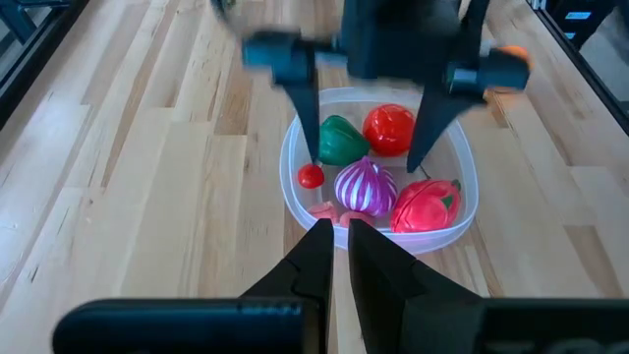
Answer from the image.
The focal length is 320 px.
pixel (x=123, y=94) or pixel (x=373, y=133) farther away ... pixel (x=123, y=94)
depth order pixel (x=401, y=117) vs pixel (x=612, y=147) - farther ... pixel (x=612, y=147)
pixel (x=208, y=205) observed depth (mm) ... 315
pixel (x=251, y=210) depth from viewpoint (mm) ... 313
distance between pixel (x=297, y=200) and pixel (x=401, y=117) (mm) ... 129
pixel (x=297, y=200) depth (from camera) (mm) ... 308
